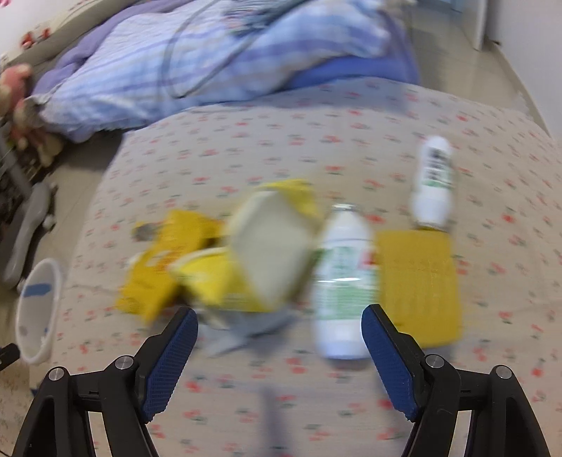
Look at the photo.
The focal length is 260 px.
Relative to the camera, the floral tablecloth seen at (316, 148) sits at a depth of 0.285 m.
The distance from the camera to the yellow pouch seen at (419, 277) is 0.165 m.
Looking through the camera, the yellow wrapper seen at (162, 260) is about 0.210 m away.
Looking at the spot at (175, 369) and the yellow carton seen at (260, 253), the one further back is the yellow carton seen at (260, 253).
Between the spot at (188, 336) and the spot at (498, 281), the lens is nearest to the spot at (188, 336).
